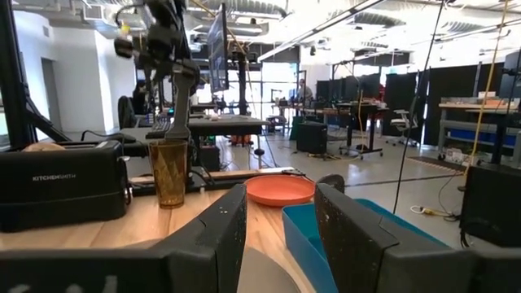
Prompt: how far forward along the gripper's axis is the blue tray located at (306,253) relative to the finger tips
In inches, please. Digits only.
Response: 8.4

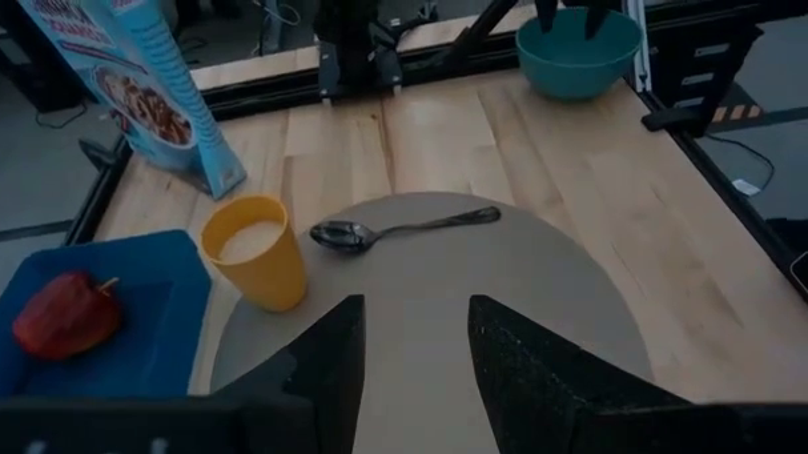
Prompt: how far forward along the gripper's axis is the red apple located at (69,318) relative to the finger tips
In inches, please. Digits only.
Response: 10.1

